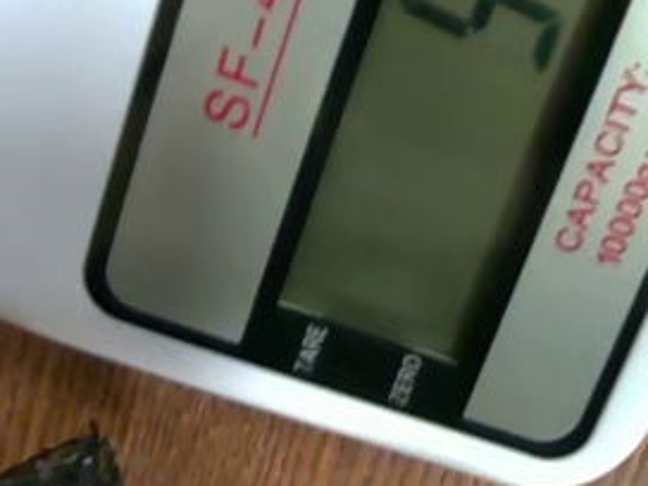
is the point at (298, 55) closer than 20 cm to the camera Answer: yes
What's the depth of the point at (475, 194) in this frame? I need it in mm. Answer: 77 mm
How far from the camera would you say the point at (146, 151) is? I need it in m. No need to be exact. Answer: 0.08 m
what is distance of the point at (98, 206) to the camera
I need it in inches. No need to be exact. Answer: 3 in
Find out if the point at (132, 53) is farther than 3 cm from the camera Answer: yes
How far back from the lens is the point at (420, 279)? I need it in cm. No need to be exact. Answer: 8 cm
